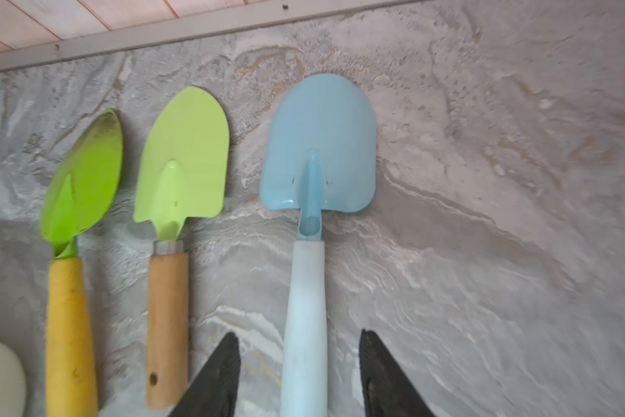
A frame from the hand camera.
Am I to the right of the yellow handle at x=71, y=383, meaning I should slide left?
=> Yes
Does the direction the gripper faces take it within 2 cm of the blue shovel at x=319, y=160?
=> No
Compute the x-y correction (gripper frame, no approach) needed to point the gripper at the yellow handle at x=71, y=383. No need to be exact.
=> Left by 14 cm and down by 8 cm
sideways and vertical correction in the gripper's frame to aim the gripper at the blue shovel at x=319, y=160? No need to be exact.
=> Right by 1 cm and up by 4 cm
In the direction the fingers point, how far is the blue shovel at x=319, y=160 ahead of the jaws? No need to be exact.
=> About 8 cm
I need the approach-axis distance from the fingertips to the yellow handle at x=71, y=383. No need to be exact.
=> About 4 cm
